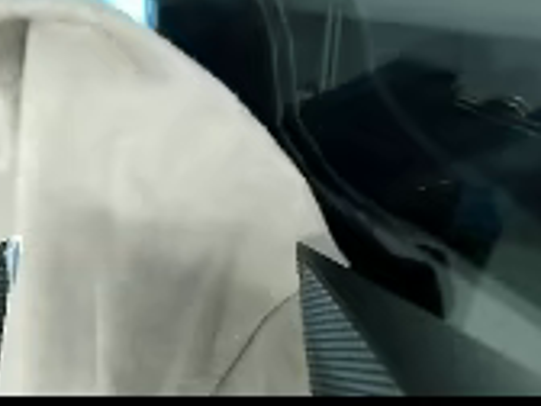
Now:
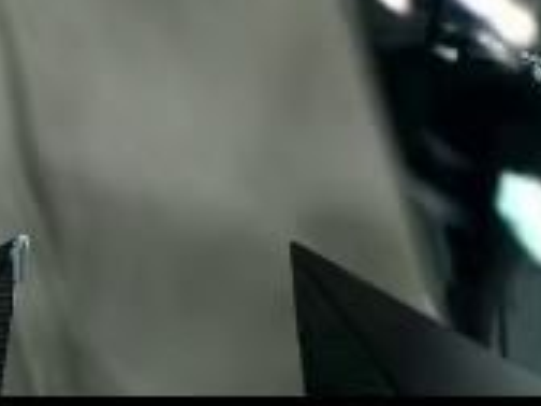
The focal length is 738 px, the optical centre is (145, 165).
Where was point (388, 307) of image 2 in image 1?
on the gripper
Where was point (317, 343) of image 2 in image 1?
on the gripper
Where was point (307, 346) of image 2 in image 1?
on the gripper
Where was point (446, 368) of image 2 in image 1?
on the gripper
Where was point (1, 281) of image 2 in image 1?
on the gripper
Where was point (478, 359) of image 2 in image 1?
on the gripper
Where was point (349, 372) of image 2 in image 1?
on the gripper
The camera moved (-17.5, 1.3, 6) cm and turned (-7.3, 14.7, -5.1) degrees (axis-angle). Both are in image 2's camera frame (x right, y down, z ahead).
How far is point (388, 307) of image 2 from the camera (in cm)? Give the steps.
Match in image 1: it moves with the camera, so can't triangulate
Estimated depth: about 13.1 cm
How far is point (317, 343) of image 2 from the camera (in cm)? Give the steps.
Match in image 1: it moves with the camera, so can't triangulate
Estimated depth: about 14.8 cm
